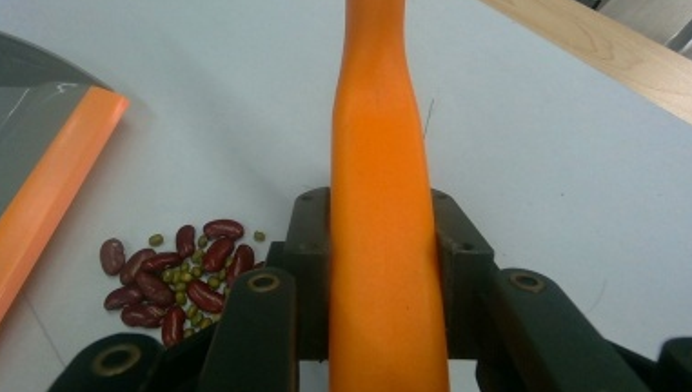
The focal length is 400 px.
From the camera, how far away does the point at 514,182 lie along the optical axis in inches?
7.48

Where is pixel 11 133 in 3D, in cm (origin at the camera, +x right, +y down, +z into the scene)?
(-15.7, -2.9, 18.0)

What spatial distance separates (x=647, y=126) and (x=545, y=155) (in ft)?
0.23

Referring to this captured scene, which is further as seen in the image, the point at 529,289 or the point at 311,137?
the point at 311,137

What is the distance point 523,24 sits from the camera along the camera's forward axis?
29.6 cm

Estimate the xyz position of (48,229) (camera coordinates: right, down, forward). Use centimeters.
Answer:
(-11.3, 1.3, 14.6)

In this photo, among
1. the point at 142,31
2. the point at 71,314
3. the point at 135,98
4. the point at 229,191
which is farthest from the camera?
the point at 142,31

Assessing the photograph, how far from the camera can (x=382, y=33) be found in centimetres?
11.3

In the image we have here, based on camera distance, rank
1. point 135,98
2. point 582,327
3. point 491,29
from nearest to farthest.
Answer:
1. point 582,327
2. point 135,98
3. point 491,29

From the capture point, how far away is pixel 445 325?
7.9 cm

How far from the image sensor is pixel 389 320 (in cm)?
7.4

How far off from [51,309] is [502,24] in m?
0.28

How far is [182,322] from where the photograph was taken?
0.465 ft

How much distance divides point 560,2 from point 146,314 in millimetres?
356

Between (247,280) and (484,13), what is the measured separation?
0.26 metres

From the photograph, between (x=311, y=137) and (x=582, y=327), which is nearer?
(x=582, y=327)

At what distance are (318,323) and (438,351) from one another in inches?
0.92

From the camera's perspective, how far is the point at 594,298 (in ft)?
0.53

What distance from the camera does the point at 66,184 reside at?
15.2cm

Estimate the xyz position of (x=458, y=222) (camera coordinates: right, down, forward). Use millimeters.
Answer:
(25, 6, 89)

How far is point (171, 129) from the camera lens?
0.19 metres

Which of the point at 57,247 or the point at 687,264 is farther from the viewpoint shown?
the point at 687,264

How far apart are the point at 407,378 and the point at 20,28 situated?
27.5 centimetres
